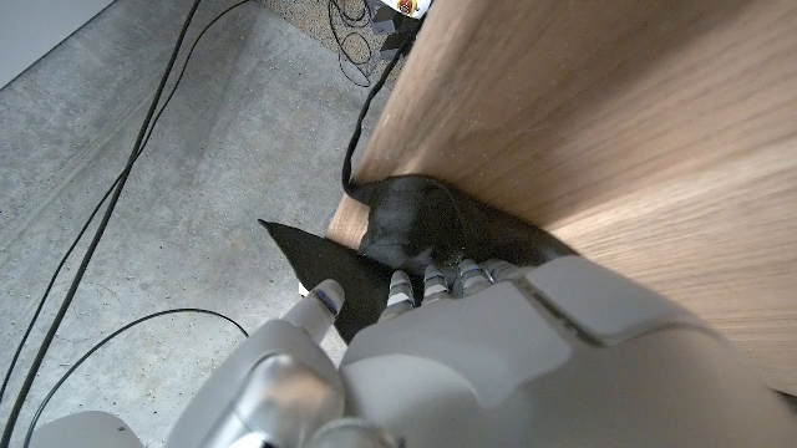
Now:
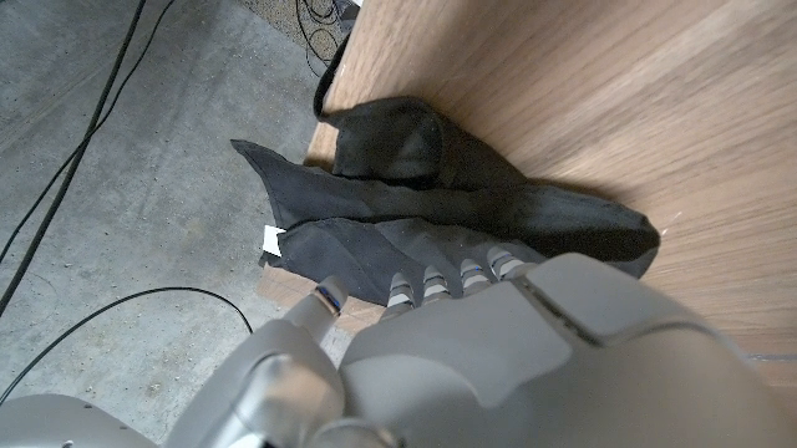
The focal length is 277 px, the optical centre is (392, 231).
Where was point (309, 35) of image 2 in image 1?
[341, 40]
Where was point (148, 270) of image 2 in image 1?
[197, 281]
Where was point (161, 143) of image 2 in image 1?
[206, 159]
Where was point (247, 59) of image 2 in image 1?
[283, 69]
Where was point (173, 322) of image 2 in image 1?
[220, 331]
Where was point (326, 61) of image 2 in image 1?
[359, 66]
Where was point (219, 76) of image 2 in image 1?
[257, 89]
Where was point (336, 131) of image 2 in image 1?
moved
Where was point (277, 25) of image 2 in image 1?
[310, 33]
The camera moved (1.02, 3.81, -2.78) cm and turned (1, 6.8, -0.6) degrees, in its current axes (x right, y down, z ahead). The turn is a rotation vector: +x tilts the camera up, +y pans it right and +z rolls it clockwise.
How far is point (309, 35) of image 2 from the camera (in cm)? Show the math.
In image 1: (341, 40)
Lens distortion: small, but non-square pixels can throw off triangulation
Depth ≈ 105.4 cm
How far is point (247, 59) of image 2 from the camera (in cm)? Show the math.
In image 1: (283, 69)
Lens distortion: small, but non-square pixels can throw off triangulation
Depth ≈ 96.5 cm
